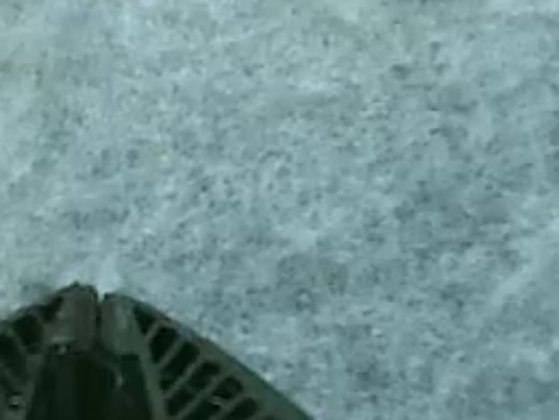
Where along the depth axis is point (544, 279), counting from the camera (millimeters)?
142 mm.
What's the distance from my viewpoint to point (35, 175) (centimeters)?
14.9 cm.
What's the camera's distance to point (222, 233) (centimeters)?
14.5 cm.
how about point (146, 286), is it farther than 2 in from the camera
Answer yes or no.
Yes.
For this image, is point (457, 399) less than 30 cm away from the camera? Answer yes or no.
Yes.
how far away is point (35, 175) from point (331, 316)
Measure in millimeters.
50 mm.
